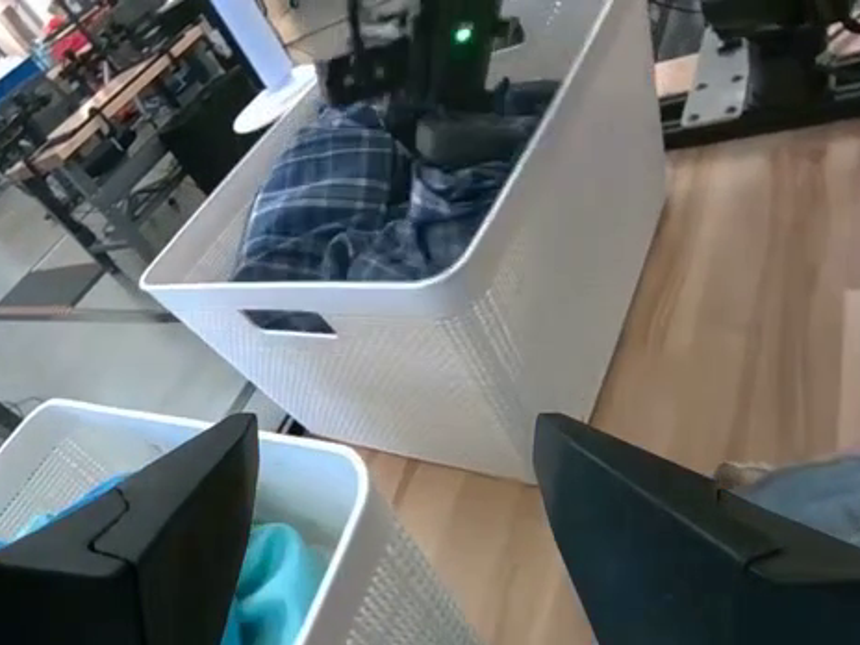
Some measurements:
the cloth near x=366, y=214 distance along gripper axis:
36.0 centimetres
